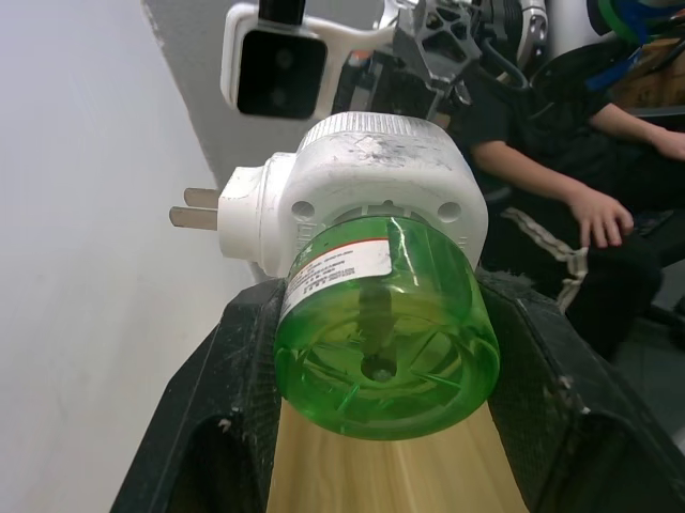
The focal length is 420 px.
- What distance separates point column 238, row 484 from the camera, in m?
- 0.063 m
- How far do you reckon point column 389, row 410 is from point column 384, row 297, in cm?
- 2.8 cm
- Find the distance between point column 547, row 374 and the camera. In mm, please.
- 63 mm
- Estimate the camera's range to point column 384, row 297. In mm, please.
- 70 mm
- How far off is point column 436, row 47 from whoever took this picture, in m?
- 0.131 m
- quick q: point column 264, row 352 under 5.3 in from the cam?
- Yes
